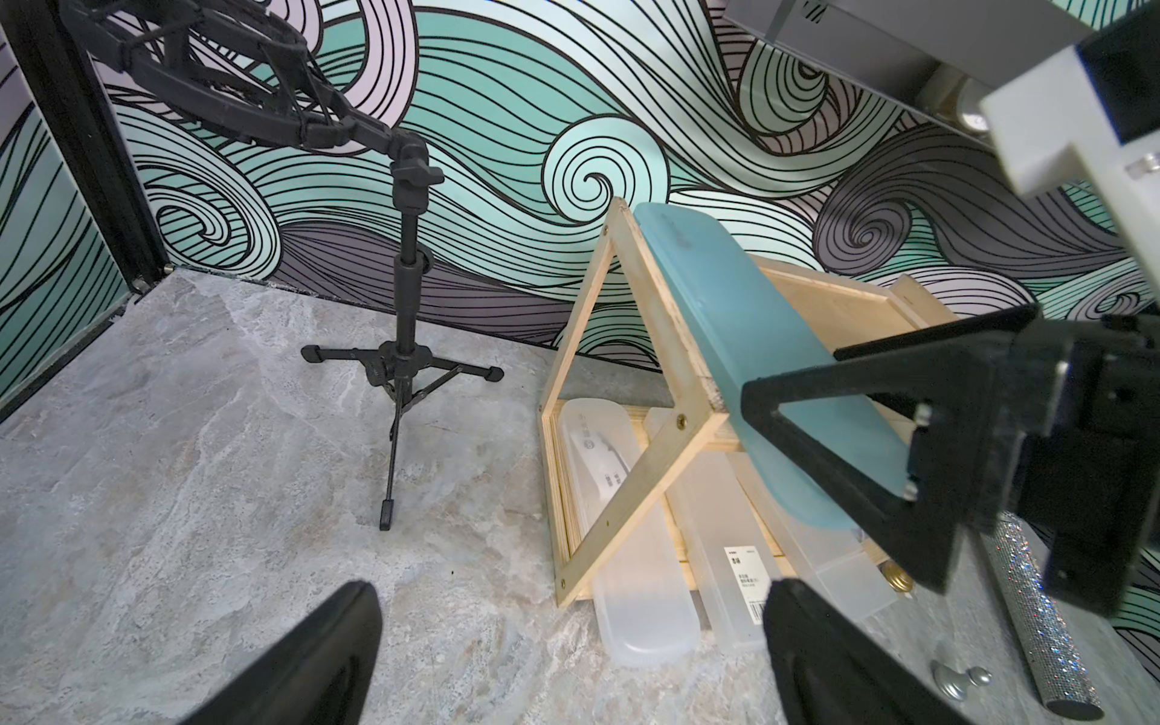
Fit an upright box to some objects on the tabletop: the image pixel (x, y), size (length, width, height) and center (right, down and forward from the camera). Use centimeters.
1. black tripod stand: [393, 367]; [12.6, 10.3, 23.2]; [-13.1, -2.5, 29.8] cm

